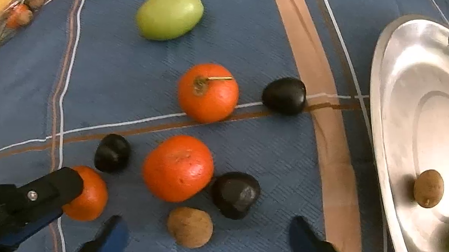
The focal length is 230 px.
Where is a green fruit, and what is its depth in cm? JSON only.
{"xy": [169, 14], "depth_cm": 13.9}
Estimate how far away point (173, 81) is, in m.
0.158
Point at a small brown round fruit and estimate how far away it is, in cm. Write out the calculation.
Pixel: (191, 226)
Edge pixels: (167, 223), (212, 232)
Apparent size = sqrt((212 - 167)**2 + (232 - 223)**2) = 46 px
Physical size ~ 2.6 cm
Distance from the camera = focal length * physical size / apparent size = 230 * 2.6 / 46 = 13.0 cm
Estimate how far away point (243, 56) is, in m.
0.152
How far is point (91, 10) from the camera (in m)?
0.193
